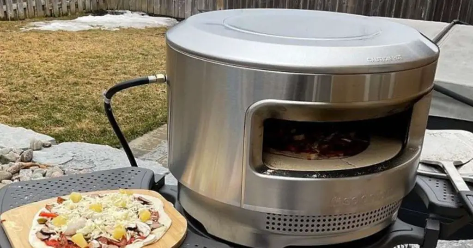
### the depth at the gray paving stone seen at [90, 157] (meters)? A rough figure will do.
Around 2.6 m.

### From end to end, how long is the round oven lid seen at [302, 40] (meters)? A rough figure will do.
Around 0.5 m.

